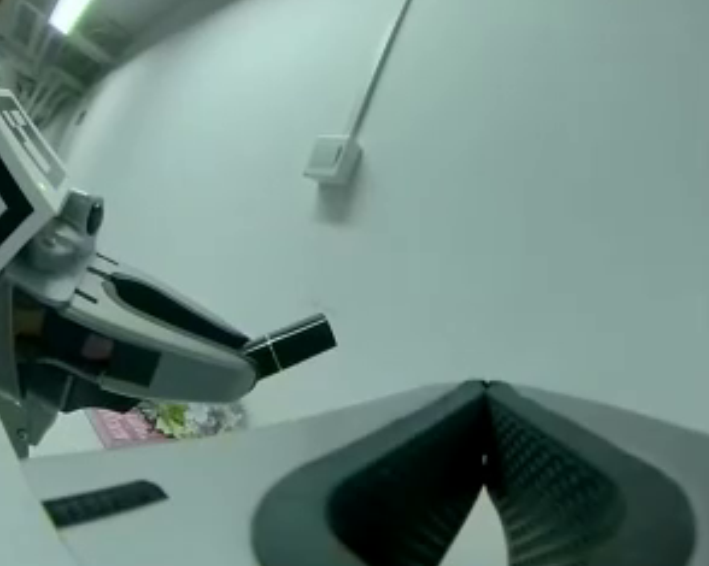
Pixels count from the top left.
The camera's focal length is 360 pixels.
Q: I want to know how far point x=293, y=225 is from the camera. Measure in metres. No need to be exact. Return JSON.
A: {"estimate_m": 0.75}
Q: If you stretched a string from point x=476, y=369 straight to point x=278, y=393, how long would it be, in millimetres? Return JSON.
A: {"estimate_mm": 372}
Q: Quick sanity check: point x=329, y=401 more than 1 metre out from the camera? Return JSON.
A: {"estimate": false}
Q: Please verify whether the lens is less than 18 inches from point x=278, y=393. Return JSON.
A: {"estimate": false}
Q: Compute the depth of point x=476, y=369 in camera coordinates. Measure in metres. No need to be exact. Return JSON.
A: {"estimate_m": 0.47}
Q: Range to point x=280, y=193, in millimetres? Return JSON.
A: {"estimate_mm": 795}
